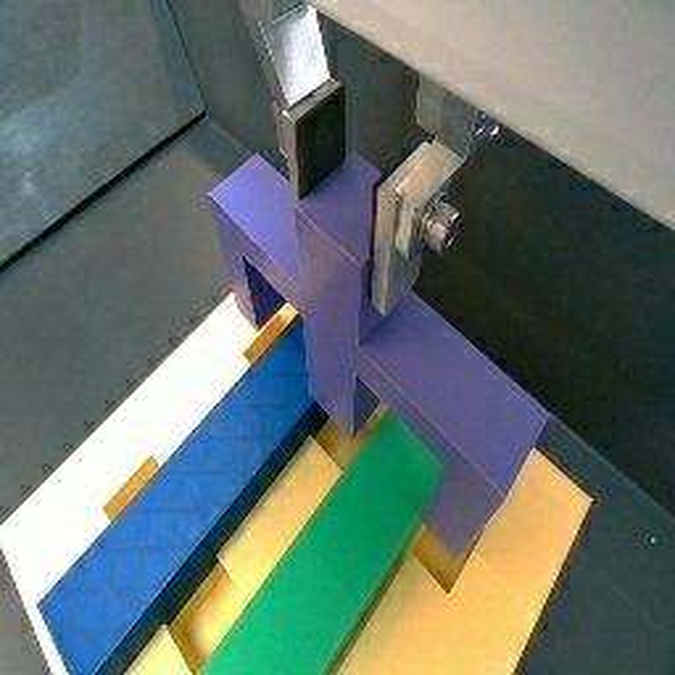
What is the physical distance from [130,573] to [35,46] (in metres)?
0.413

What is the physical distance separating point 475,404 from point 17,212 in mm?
438

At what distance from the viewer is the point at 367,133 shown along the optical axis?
31.0 cm

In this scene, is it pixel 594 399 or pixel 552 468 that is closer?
pixel 552 468

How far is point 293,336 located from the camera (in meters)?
0.237

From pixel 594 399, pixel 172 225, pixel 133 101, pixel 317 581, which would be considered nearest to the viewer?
pixel 317 581

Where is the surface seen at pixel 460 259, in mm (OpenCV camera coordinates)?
(96, -43, 302)

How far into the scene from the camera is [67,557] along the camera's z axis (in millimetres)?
216

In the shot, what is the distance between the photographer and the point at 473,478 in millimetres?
145

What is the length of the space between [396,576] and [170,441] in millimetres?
140

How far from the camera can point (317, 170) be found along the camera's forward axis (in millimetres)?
146

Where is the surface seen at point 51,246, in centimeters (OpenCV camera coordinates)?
(-27.1, -6.6, 39.6)

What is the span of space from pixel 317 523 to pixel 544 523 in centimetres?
12.0

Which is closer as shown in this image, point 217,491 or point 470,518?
point 470,518

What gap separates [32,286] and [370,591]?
0.372 metres

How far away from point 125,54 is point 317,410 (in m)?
0.389

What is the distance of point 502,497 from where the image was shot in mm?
138

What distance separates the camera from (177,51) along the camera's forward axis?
1.496 feet

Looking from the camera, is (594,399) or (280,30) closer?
(280,30)

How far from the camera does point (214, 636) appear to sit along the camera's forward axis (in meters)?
0.220

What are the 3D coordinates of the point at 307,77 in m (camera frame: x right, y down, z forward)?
(-0.007, -0.062, 0.131)

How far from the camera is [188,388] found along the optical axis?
0.256m

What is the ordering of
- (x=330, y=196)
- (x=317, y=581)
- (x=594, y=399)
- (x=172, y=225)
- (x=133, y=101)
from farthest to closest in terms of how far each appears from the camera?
(x=133, y=101)
(x=172, y=225)
(x=594, y=399)
(x=317, y=581)
(x=330, y=196)
